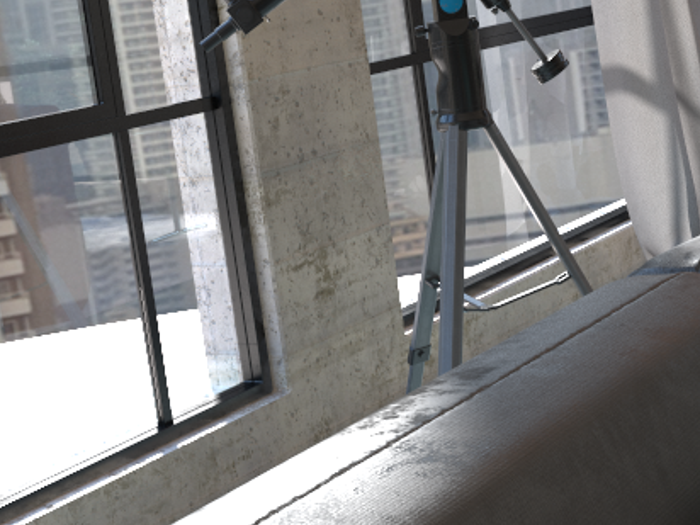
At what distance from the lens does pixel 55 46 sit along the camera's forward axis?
2.81 meters

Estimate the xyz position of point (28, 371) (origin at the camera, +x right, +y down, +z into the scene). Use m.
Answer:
(-0.58, 0.20, 2.77)

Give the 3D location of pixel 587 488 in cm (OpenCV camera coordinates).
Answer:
(17, 16, 110)

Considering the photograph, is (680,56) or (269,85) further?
(680,56)

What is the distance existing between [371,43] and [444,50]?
1.01m

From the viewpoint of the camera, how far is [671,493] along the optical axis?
46.4 inches

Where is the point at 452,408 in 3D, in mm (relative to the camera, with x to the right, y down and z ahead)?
(79, 112, 1165)

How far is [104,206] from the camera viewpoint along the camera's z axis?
2.92m

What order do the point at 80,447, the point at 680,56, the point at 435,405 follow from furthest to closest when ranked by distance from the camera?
the point at 680,56 > the point at 80,447 > the point at 435,405

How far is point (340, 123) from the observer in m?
3.42

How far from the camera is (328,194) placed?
11.1ft

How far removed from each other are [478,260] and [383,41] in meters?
0.70

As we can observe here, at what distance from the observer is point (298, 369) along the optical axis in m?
3.30

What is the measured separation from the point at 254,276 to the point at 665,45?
170 cm

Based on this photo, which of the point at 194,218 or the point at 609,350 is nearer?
the point at 609,350

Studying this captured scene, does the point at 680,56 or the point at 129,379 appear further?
the point at 680,56

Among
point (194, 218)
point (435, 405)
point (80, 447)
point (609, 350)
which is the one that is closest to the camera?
point (435, 405)

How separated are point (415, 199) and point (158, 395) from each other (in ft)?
3.38

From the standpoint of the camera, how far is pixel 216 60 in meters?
3.15

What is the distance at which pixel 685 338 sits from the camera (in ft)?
4.30

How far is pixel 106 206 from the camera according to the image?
9.59 ft

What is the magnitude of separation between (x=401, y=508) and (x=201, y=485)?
2106 millimetres

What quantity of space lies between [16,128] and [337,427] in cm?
108
